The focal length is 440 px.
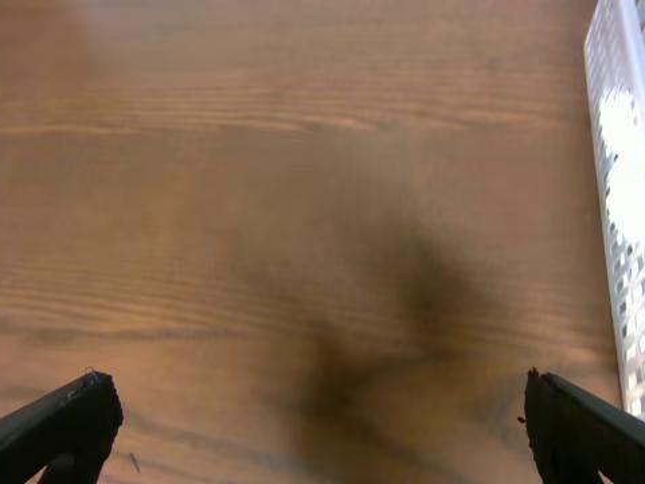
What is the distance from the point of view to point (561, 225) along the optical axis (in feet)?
0.963

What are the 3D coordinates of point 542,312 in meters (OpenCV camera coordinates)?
(0.133, 0.043, 0.265)

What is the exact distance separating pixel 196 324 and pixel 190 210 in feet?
0.316

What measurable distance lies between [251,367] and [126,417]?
83mm

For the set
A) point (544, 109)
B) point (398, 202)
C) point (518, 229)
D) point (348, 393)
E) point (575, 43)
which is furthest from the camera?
point (575, 43)

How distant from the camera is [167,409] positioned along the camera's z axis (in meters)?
0.266

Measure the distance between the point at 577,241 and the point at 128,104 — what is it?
40.2 cm

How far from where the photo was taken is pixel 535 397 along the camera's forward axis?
0.090 meters

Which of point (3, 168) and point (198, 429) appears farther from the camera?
point (3, 168)

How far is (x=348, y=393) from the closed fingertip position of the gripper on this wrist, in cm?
17.2

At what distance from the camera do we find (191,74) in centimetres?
42.9

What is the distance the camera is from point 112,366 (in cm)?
28.4

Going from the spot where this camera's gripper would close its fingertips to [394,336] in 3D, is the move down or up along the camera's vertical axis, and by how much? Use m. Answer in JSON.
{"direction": "down", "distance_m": 0.025}

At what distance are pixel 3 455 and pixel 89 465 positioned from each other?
25mm

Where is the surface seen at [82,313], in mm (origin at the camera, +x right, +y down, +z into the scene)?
(-171, 51, 307)

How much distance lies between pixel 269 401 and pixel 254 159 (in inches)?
7.58

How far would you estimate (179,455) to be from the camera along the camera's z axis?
0.251 metres

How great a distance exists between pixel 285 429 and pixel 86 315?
166 mm

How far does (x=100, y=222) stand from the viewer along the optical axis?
0.347 metres

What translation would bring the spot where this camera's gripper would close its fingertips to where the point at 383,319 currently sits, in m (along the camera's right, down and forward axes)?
(0.041, 0.015, 0.181)

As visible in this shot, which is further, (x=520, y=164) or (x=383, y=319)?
(x=520, y=164)

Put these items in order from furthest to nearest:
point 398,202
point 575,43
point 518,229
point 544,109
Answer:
point 575,43, point 544,109, point 398,202, point 518,229

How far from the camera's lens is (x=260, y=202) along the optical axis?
1.102 feet

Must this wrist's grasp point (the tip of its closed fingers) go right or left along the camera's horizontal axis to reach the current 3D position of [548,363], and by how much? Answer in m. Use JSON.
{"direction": "right", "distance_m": 0.132}

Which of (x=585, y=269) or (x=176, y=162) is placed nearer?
(x=585, y=269)

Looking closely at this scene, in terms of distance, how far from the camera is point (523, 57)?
0.379 meters

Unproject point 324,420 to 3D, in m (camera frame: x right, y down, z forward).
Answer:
(0.001, 0.103, 0.251)
